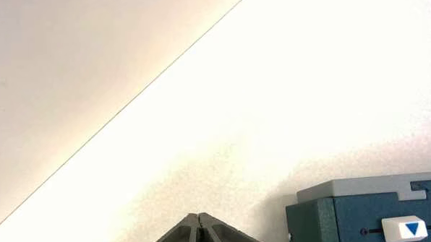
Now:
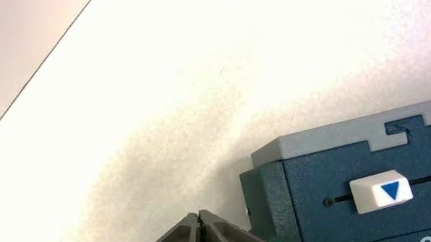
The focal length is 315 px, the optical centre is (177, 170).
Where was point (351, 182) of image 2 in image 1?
[383, 219]
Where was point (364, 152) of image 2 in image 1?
[393, 200]
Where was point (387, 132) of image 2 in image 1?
[412, 188]
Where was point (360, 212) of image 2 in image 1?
[387, 241]
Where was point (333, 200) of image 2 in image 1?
[367, 231]
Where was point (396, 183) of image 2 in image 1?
[416, 224]
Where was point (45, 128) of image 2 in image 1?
[132, 146]
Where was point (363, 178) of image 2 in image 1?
[392, 218]
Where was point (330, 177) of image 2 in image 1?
[367, 214]
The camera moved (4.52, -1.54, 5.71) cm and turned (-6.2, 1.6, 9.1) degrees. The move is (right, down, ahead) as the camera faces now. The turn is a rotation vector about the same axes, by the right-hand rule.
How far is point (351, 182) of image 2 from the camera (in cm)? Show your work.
Same point in image 1: (383, 219)
Lens distortion: small
Without the rotation = (383, 219) rotated by (6.2, -1.6, -9.1) degrees = (372, 153)
Shift in y = 153 − 182 = -29 px
Pixels from centre = 153 − 170 = -17 px
Depth = (focal length × move down − pixels from centre × move ahead) / shift = (315 × (-1.54) − (-17) × 5.71) / (-29) = (-485.1 − (-97.07)) / (-29) = -388.03 / (-29) = 13.4 cm
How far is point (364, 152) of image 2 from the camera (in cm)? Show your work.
Same point in image 1: (393, 200)
Lens distortion: small
Without the rotation = (393, 200) rotated by (6.2, -1.6, -9.1) degrees = (380, 133)
Shift in y = 133 − 152 = -19 px
Pixels from centre = 133 − 170 = -37 px
Depth = (focal length × move down − pixels from centre × move ahead) / shift = (315 × (-1.54) − (-37) × 5.71) / (-19) = (-485.1 − (-211.27)) / (-19) = -273.83 / (-19) = 14.4 cm
